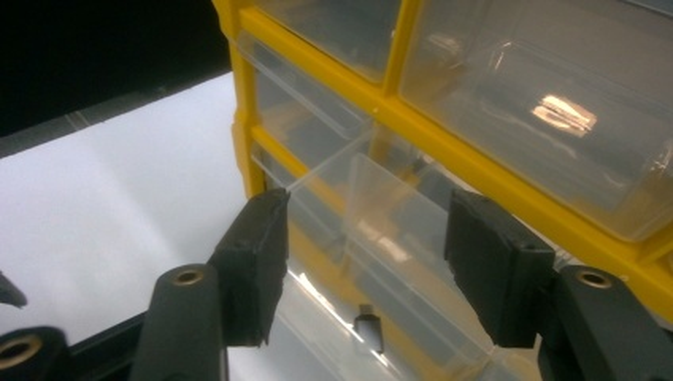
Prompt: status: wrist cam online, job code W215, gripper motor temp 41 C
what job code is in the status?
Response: W215

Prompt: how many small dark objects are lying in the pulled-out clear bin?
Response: one

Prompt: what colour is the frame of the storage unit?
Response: The frame is yellow.

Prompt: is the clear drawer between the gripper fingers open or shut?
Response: open

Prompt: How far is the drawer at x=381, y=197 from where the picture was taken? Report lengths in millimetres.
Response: roughly 178 millimeters

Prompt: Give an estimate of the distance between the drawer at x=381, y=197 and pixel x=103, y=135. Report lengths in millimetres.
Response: roughly 411 millimeters

